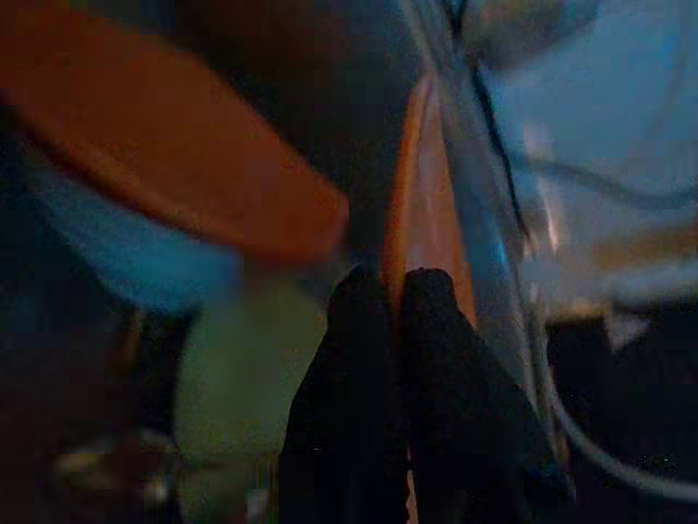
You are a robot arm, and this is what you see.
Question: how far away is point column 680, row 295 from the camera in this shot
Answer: About 45.7cm

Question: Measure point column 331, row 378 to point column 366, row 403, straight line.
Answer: About 0.8cm

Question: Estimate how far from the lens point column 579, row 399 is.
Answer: About 45.1cm

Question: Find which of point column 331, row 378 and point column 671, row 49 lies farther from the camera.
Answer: Point column 671, row 49

